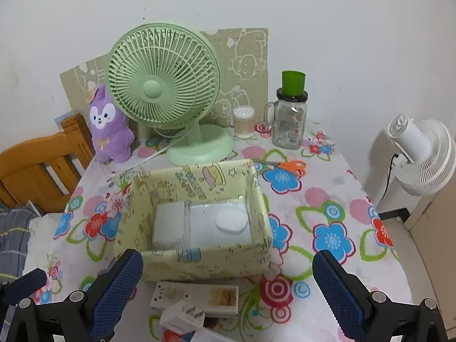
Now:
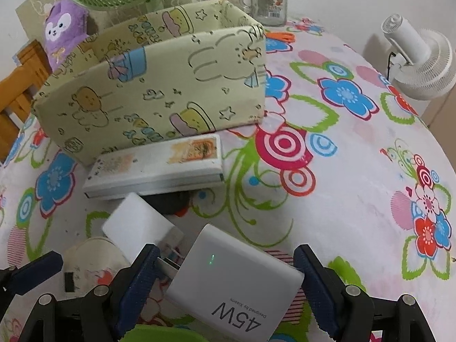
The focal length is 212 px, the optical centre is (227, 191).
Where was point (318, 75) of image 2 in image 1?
[314, 222]
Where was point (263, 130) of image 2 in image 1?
[266, 278]
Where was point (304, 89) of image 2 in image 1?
[301, 238]
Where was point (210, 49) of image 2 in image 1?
[238, 254]
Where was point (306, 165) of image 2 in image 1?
[288, 304]
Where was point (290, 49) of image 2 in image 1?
[299, 188]
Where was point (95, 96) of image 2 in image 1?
[166, 265]
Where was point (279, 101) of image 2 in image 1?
[281, 253]
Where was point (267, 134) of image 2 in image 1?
[267, 281]
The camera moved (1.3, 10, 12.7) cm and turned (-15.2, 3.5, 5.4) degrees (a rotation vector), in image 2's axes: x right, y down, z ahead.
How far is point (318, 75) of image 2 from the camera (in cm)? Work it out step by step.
Same point in image 1: (314, 222)
Lens distortion: too large to triangulate
Depth by eye ≈ 23.1 cm
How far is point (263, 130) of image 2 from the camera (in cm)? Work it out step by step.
Same point in image 1: (266, 278)
Lens distortion: too large to triangulate
Depth by eye ≈ 19.0 cm
